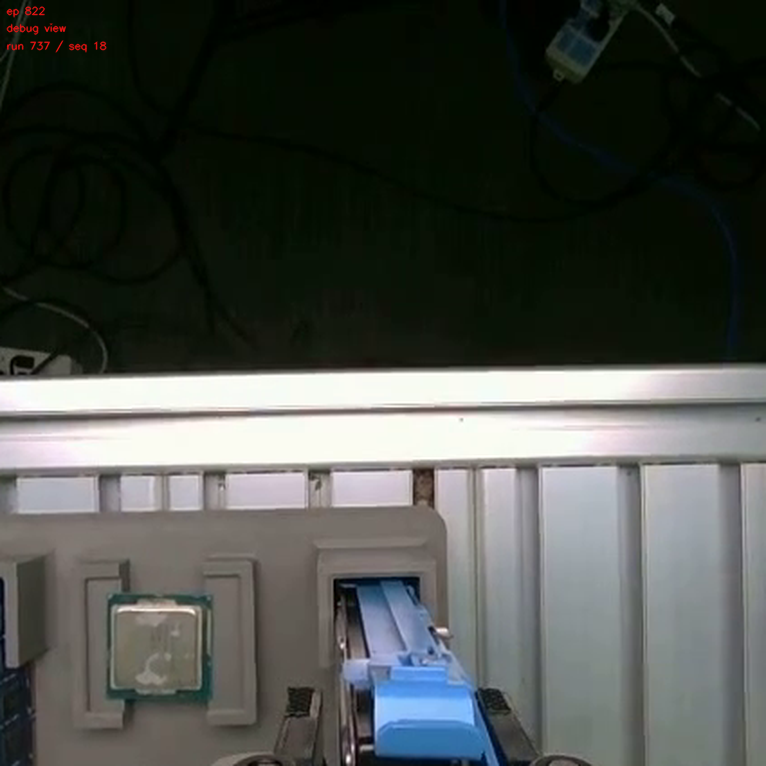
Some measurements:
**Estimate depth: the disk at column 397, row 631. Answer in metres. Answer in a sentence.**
The z-distance from the camera to the disk at column 397, row 631 is 0.178 meters.

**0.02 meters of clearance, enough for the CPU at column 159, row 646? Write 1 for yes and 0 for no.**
0

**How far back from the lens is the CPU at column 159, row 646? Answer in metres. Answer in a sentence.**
The CPU at column 159, row 646 has a depth from the camera of 0.250 meters.

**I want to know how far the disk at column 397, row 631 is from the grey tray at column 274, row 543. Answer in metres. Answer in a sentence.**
In the real scene, the disk at column 397, row 631 and the grey tray at column 274, row 543 are separated by 0.096 meters, point to point.

